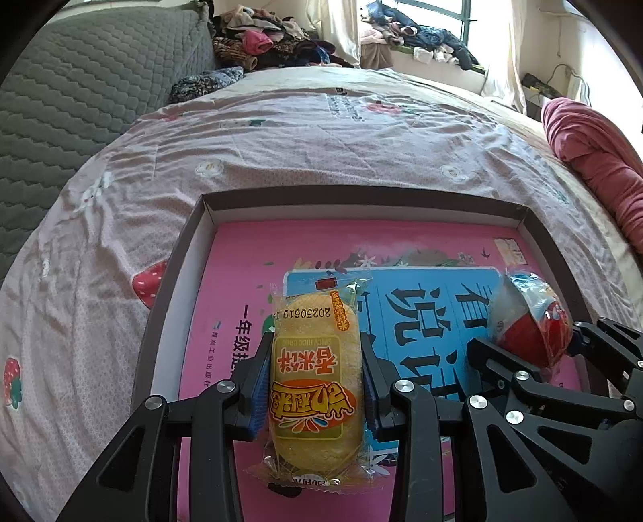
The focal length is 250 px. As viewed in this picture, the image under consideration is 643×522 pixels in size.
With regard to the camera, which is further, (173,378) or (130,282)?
(130,282)

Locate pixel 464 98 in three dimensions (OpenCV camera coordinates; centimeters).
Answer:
(59.0, -71.2, 67.6)

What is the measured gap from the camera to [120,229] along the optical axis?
0.194 m

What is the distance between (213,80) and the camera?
65.1cm

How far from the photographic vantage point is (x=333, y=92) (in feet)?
1.471

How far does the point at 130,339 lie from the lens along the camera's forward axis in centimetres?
13.4

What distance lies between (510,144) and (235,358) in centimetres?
58.2

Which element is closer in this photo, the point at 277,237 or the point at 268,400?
the point at 268,400

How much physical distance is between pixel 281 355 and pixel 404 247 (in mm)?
124

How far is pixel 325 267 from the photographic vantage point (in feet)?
0.545

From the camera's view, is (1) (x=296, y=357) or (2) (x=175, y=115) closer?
(1) (x=296, y=357)

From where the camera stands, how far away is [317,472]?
0.072 m

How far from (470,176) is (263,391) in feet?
0.956

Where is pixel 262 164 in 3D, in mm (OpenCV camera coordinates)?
(-57, -115, 235)

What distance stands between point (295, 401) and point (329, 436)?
0.062 feet

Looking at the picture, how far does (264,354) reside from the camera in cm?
9.9

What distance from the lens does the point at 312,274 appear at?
16.3 centimetres

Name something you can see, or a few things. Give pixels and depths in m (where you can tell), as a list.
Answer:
- red blanket (594,152)
- egg toy (527,321): 0.092 m
- pink flowered sheet (281,140): 0.269 m
- yellow rice-cake snack packet (316,385): 0.087 m
- grey quilted headboard (80,80)
- shallow dark-rimmed box (357,195): 0.179 m
